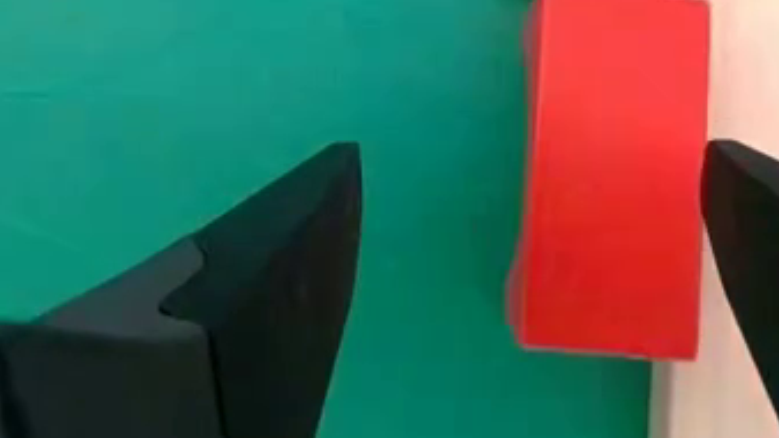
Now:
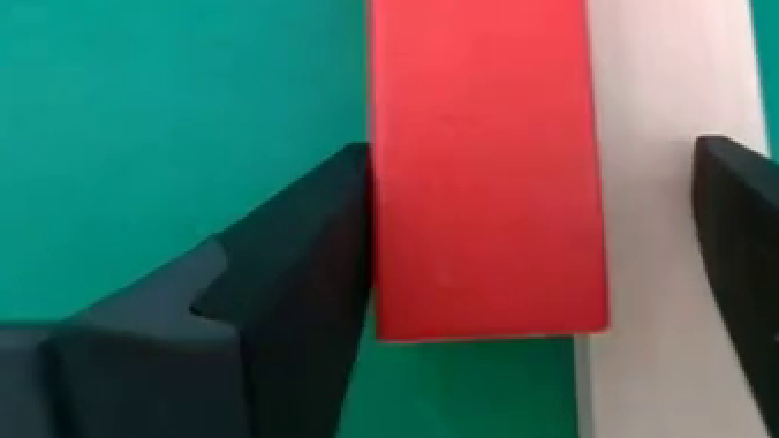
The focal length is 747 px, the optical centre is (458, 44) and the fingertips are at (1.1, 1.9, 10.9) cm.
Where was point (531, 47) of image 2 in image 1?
[659, 135]
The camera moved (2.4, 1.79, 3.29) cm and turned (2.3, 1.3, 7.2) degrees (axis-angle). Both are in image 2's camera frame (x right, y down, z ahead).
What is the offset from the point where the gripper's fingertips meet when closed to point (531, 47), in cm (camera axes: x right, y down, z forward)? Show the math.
Match in image 1: (659, 135)
Lens distortion: small
Without the rotation = (659, 135) rotated by (-2.3, -1.3, -7.2) degrees = (654, 140)
Disparity in x = 654 - 531 = 123 px
Pixels from centre = 654 - 458 = 196 px
Depth = (focal length * move right - pixels from centre * move ahead) / disparity = (747 * 2.4 - 196 * 3.29) / 123 = (1792.8 - 644.84) / 123 = 1147.96 / 123 = 9.3 cm
Right of the camera = (x - centre x) * depth / focal length = (531 - 458) * 9.3 / 747 = 0.9 cm
Down from the camera = (y - centre y) * depth / focal length = (47 - 44) * 9.3 / 747 = 0.0 cm
Offset = (right, down, depth) - fingertips = (0.9, 0.0, 9.3) - (1.1, 1.9, 10.9) = (-0.2, -1.9, -1.6) cm
Between the fingers? no
